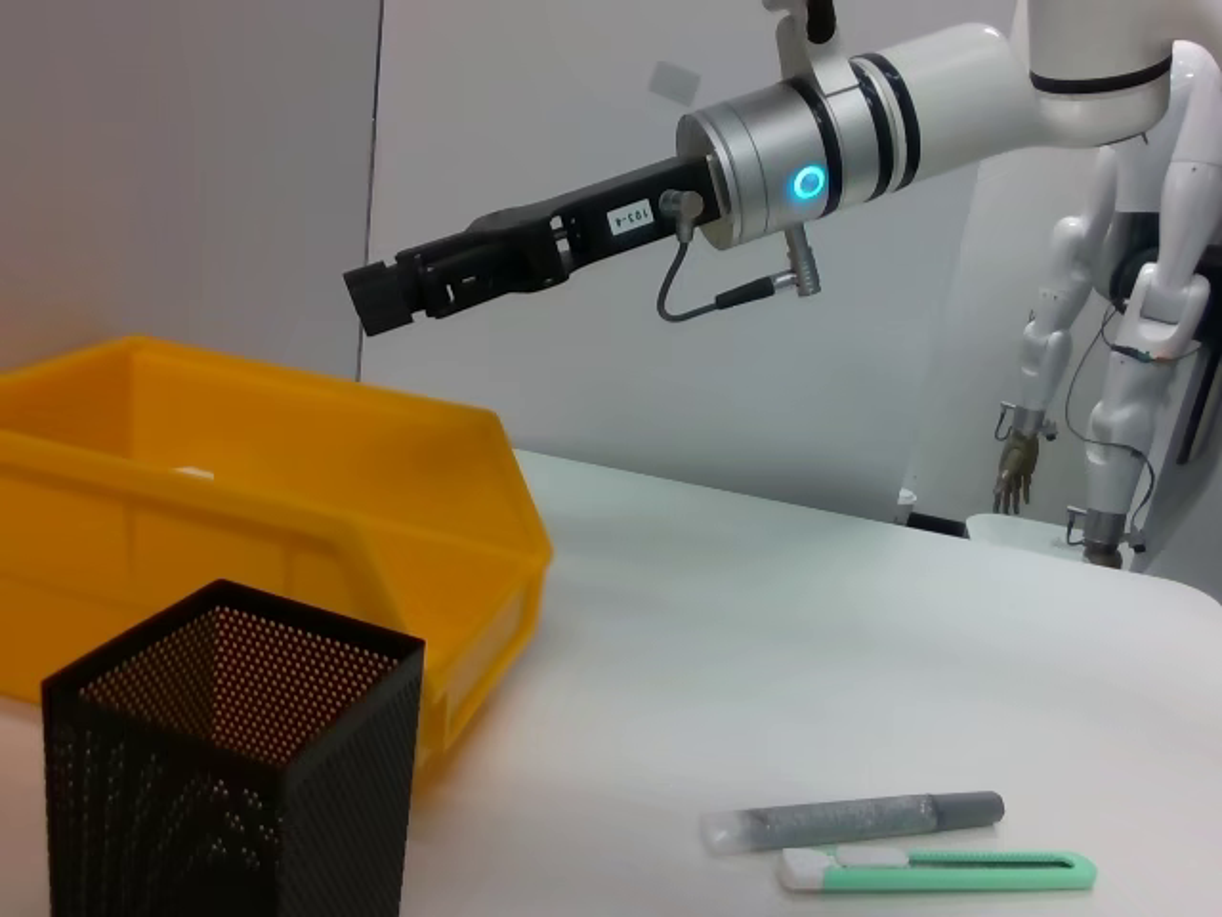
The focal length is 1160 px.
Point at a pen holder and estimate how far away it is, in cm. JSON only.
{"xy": [228, 763], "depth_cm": 27.7}
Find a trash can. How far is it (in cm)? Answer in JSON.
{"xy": [285, 497], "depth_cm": 39.5}
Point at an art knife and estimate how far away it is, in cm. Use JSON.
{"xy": [944, 874], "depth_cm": 42.8}
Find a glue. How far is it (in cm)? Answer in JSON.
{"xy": [858, 820], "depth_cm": 45.1}
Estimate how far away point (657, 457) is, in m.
0.830
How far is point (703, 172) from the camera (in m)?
0.458
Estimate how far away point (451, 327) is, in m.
0.818
